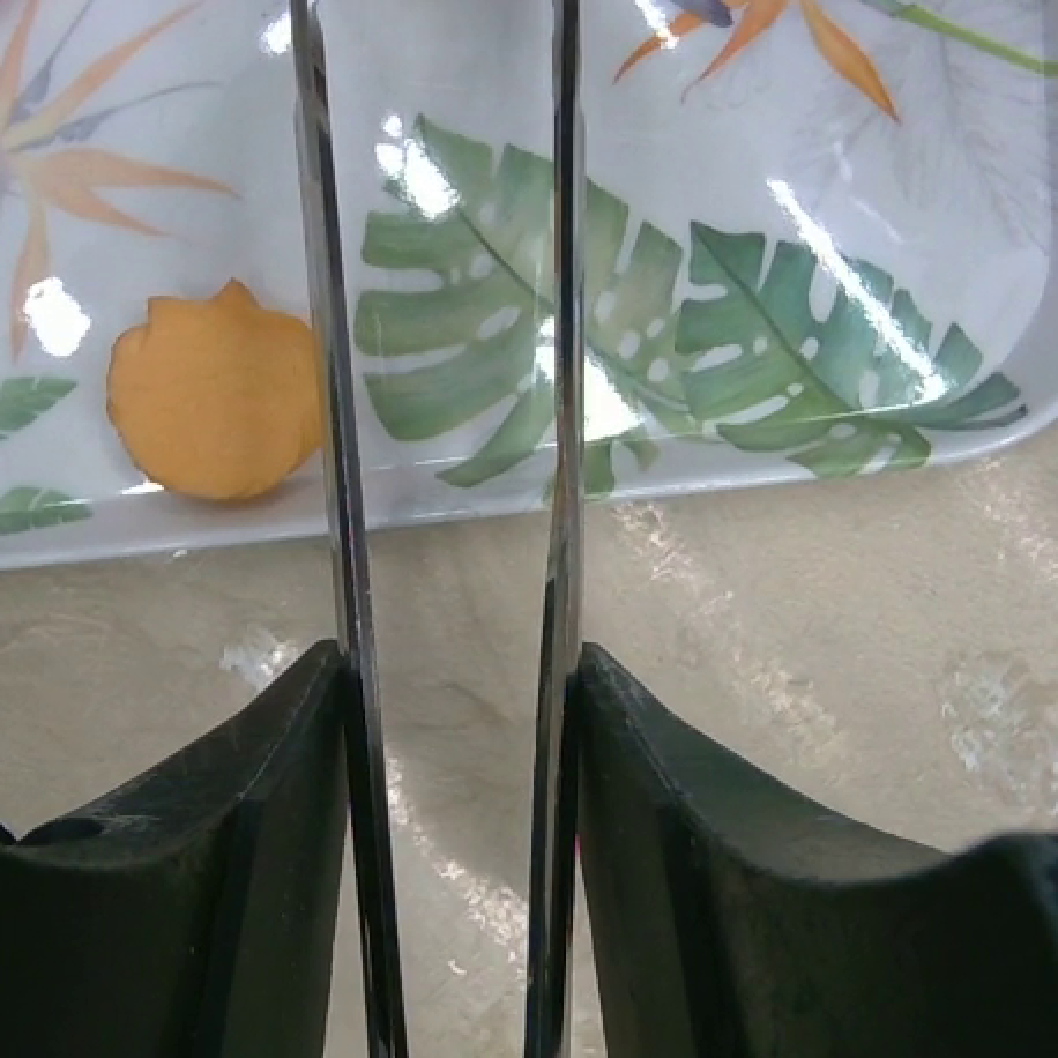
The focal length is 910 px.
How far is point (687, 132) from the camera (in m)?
0.18
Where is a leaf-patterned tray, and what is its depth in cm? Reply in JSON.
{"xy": [872, 222], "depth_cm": 18.6}
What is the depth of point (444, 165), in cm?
18.4
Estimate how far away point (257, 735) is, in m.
0.10
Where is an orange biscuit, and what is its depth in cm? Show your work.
Position in the image: (213, 380)
Edges: (107, 396), (317, 388)
Apparent span = √((317 - 107)² + (396 - 388)²) = 210 px
Physical span ≈ 4.0 cm
Distance = focal length · physical span / apparent span = 910 · 4.0 / 210 = 17.3 cm
